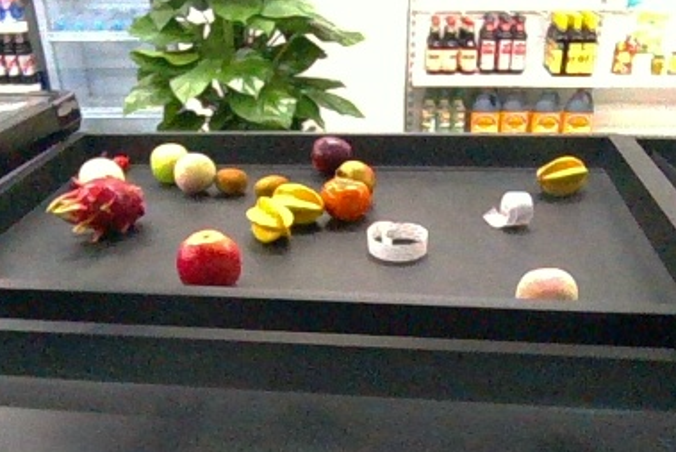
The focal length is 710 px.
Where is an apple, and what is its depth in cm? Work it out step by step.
Pixel: (209, 261)
Edges: (177, 257), (239, 257)
Size in pixels = 239 - 177 = 62 px
Real size ~ 9.1 cm
Depth = focal length * real size / size in pixels = 710 * 9.1 / 62 = 104.2 cm
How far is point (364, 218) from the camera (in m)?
1.266
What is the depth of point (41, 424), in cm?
78.5
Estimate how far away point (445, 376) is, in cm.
79.4
